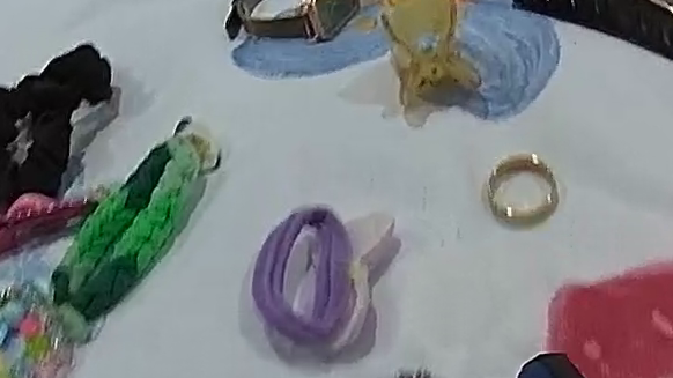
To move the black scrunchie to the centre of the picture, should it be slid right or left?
right

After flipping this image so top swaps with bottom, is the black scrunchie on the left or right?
left

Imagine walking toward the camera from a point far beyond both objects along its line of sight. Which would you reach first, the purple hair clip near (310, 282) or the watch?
the watch

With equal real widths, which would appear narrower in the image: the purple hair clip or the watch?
the watch

